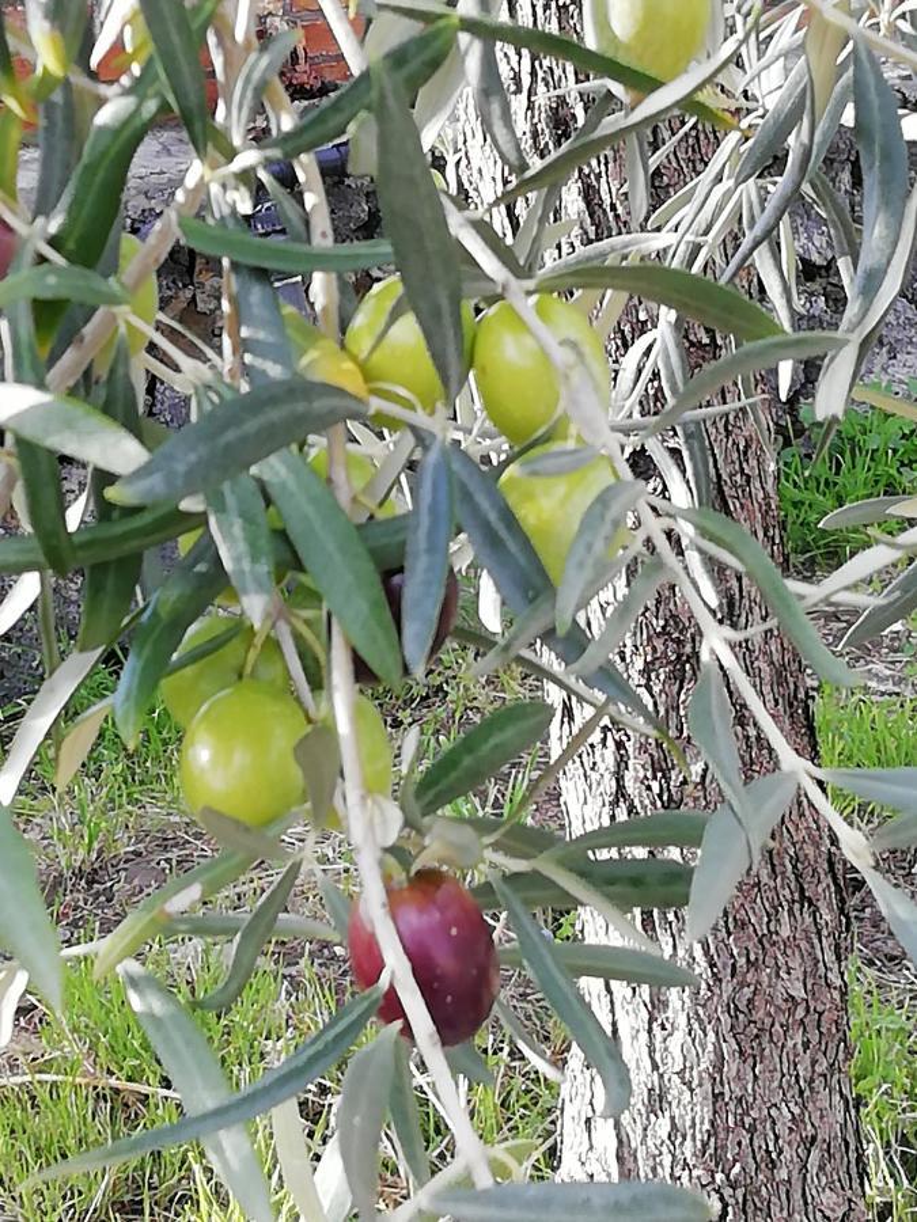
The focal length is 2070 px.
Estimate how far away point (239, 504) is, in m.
0.283
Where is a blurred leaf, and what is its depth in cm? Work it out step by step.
Location: (243, 1099)
Edges: (37, 1180), (379, 1001)
Size in the image = sqrt((379 - 37)^2 + (1180 - 1001)^2) = 386 px
Actual size ≈ 5.2 cm
Depth = focal length * actual size / size in the image = 2070 * 5.2 / 386 = 27.9 cm
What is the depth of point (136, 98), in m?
0.308
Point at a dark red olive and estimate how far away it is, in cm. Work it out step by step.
Location: (434, 953)
Edges: (398, 887), (474, 1032)
Size in the image = sqrt((474 - 398)^2 + (1032 - 887)^2) = 164 px
Actual size ≈ 2.3 cm
Depth = focal length * actual size / size in the image = 2070 * 2.3 / 164 = 29.0 cm
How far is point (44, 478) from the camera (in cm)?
29.5
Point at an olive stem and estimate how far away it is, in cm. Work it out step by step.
Location: (347, 721)
Edges: (273, 86), (477, 1186)
Size in the image = sqrt((477 - 273)^2 + (1186 - 86)^2) = 1119 px
Actual size ≈ 14.8 cm
Depth = focal length * actual size / size in the image = 2070 * 14.8 / 1119 = 27.4 cm
